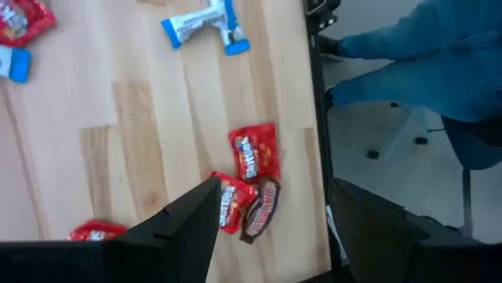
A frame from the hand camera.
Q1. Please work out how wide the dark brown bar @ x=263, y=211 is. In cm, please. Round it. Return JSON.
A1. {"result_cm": 3}

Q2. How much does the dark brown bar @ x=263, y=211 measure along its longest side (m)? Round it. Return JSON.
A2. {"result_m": 0.09}

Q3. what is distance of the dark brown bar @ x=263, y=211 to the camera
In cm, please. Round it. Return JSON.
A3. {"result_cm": 34}

